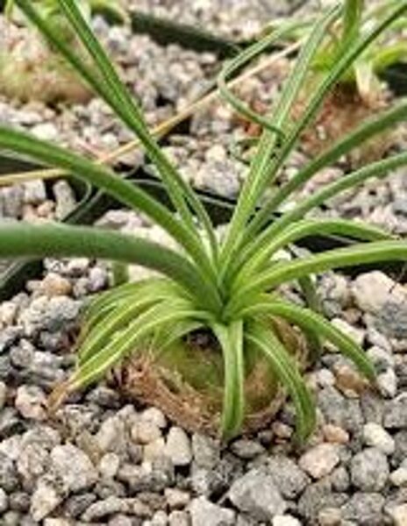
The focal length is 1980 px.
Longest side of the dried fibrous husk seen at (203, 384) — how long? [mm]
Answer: 35
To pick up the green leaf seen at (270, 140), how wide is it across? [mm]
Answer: 4
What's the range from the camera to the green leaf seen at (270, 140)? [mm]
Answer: 378
